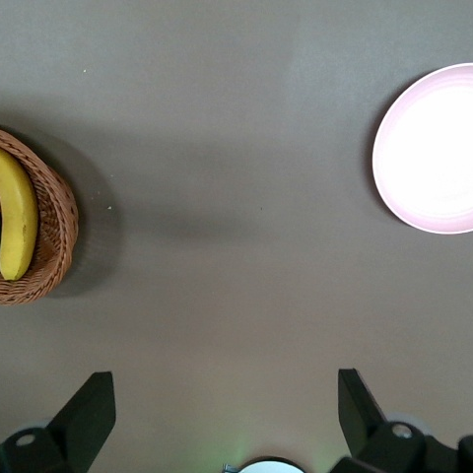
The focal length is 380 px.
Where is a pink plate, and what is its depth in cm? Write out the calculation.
Position in the image: (461, 148)
Edges: (461, 64), (461, 233)
Size in pixels = 233 - 64 = 169 px
Real size ≈ 19.8 cm
Distance = focal length × real size / size in pixels = 380 × 19.8 / 169 = 44.5 cm
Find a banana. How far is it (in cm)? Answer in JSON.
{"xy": [13, 212], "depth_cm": 49.5}
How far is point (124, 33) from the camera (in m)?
0.46
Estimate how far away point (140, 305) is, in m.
0.58
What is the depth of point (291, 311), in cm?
55.8
